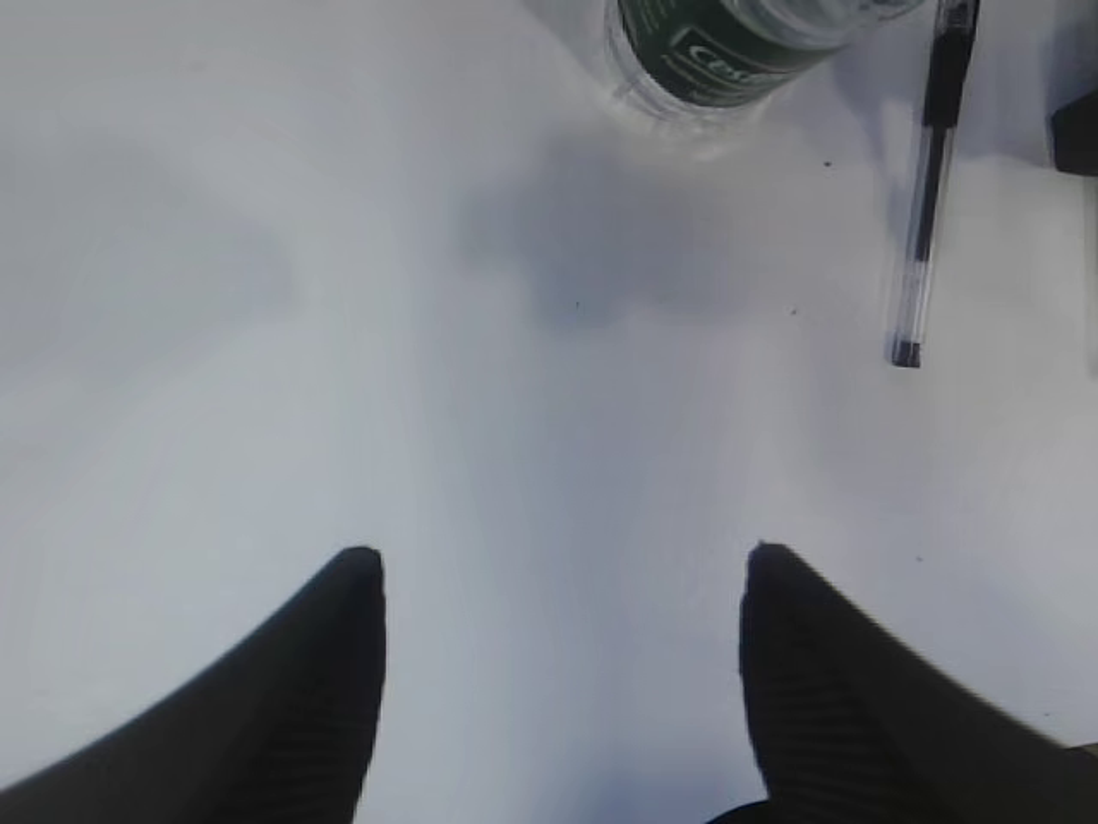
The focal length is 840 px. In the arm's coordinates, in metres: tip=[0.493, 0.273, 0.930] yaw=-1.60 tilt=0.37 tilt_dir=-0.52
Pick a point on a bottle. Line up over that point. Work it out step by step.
Bottle: at (692, 64)
Where the gripper would land: (470, 460)
Gap right in the picture ≈ 0.054 m
Gap up in the picture ≈ 0.112 m
Picture right, in the arm's axes = (cos(yaw), sin(yaw)) = (cos(-1.60), sin(-1.60)) = (-0.029, -1.000)
Picture up, in the arm's axes = (-sin(yaw), cos(yaw)) = (1.000, -0.029)
Move = gap right * picture right + gap up * picture up = 0.054 * (-0.029, -1.000) + 0.112 * (1.000, -0.029) = (0.110, -0.057) m
Target = tip + move = (0.493, 0.273) + (0.110, -0.057) = (0.603, 0.216) m
Length of the move = sqrt(0.110^2 + (-0.057)^2) = 0.124 m
Lined up before the move (within 0.02 m)? 0.124 >= 0.02, so no
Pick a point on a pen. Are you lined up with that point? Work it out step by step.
Pen: at (954, 30)
Where the gripper would land: (470, 460)
Gap right in the picture ≈ 0.165 m
Gap up in the picture ≈ 0.147 m
Picture right, in the arm's axes = (cos(yaw), sin(yaw)) = (cos(-1.60), sin(-1.60)) = (-0.029, -1.000)
Picture up, in the arm's axes = (-sin(yaw), cos(yaw)) = (1.000, -0.029)
Move = gap right * picture right + gap up * picture up = 0.165 * (-0.029, -1.000) + 0.147 * (1.000, -0.029) = (0.142, -0.169) m
Target = tip + move = (0.493, 0.273) + (0.142, -0.169) = (0.635, 0.104) m
Length of the move = sqrt(0.142^2 + (-0.169)^2) = 0.221 m
Lined up (within 0.02 m)? 0.221 >= 0.02, so no
